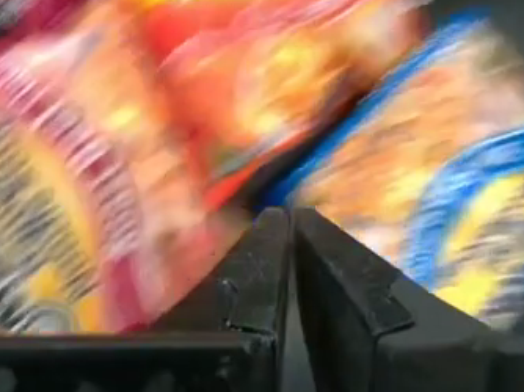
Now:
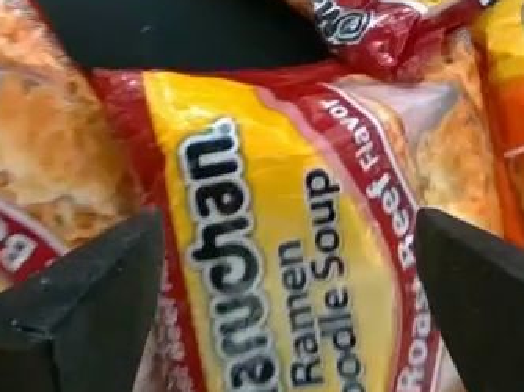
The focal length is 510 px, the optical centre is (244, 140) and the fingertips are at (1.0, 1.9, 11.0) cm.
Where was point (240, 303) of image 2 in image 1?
out of view
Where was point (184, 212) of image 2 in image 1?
out of view
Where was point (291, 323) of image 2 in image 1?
[12, 229]
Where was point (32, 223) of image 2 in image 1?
out of view
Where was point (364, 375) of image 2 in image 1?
[81, 239]
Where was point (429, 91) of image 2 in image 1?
[78, 34]
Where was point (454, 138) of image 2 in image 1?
[107, 64]
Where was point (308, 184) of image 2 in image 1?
out of view
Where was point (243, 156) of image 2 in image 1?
out of view
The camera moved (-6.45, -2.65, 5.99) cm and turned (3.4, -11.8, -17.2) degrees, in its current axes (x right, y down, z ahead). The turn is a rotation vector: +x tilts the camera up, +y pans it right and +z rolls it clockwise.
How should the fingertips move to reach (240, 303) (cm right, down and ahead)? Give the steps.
Match in image 1: out of view, so can't triangulate
Estimated depth ≈ 12.6 cm
Right of the camera = (x - centre x) × depth / focal length = (240 - 244) × 12.6 / 510 = -0.1 cm
Down from the camera = (y - centre y) × depth / focal length = (303 - 140) × 12.6 / 510 = 4.0 cm
Offset = (right, down, depth) - fingertips = (-0.1, 4.0, 12.6) - (1.0, 1.9, 11.0) = (-1.1, 2.1, 1.6) cm
If I closed now, would that point be between the fingertips? no
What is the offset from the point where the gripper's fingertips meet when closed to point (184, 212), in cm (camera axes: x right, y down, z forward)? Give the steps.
Match in image 1: out of view, so can't triangulate
Estimated depth ≈ 12.6 cm
Right of the camera = (x - centre x) × depth / focal length = (184 - 244) × 12.6 / 510 = -1.5 cm
Down from the camera = (y - centre y) × depth / focal length = (212 - 140) × 12.6 / 510 = 1.8 cm
Offset = (right, down, depth) - fingertips = (-1.5, 1.8, 12.6) - (1.0, 1.9, 11.0) = (-2.5, -0.1, 1.6) cm
If I closed now, would that point be between the fingertips? no
